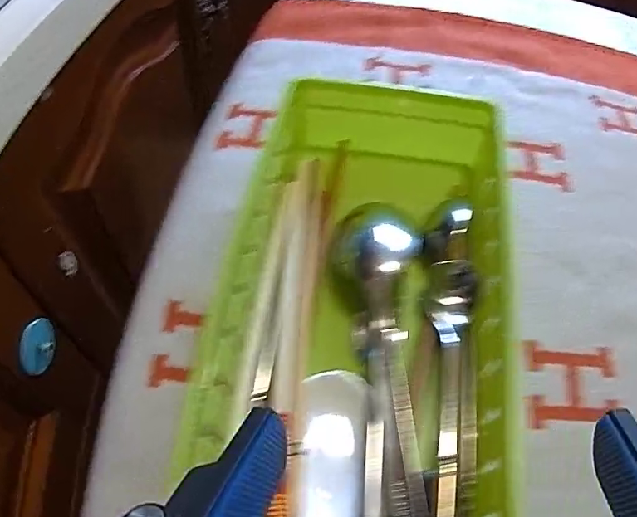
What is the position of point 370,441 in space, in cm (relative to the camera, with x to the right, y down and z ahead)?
(1.9, 7.2, 19.2)

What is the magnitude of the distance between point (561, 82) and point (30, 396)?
0.45 meters

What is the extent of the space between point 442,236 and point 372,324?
6.0cm

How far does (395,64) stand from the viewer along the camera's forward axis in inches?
14.01

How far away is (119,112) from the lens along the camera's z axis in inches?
15.94

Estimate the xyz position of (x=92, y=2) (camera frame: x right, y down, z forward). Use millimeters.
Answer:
(-160, -168, 288)

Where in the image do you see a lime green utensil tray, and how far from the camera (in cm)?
(486, 187), 24.8 cm

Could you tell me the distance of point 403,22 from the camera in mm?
393

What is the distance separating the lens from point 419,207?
0.898 ft

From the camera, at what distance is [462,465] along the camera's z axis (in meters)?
0.18

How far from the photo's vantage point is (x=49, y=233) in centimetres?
32.2

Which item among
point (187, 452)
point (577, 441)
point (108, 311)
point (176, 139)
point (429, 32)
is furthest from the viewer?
point (176, 139)

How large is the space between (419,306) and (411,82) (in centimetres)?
18.4

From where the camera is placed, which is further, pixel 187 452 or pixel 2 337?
pixel 2 337

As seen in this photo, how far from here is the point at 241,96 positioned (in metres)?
0.34

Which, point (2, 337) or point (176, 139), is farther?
point (176, 139)

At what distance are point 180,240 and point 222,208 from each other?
0.097 ft

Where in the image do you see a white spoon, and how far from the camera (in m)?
[329,495], 0.180 m

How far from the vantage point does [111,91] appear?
38.8 cm
